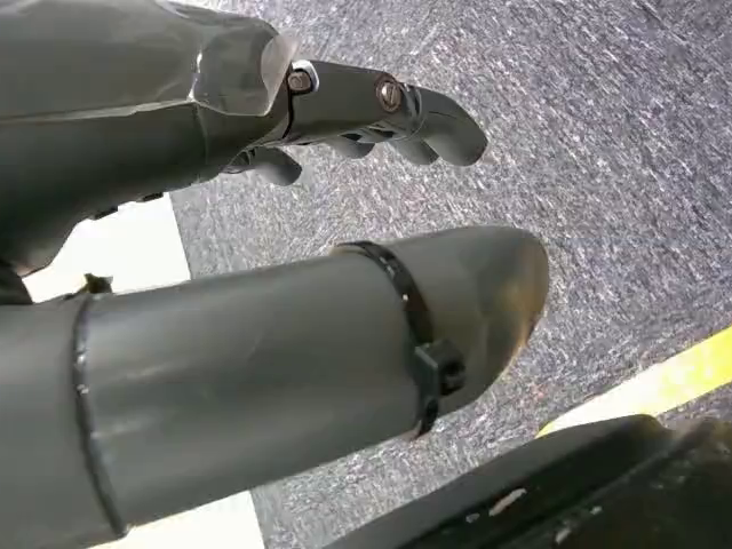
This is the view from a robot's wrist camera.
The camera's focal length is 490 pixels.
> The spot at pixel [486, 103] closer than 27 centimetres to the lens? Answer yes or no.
no
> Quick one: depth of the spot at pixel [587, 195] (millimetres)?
~554 millimetres
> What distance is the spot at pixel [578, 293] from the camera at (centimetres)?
~55.6 centimetres
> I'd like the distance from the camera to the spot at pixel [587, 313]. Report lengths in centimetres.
~54.8 centimetres
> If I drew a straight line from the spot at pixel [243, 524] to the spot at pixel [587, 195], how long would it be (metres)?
~0.949 metres
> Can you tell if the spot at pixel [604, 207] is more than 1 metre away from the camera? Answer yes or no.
no
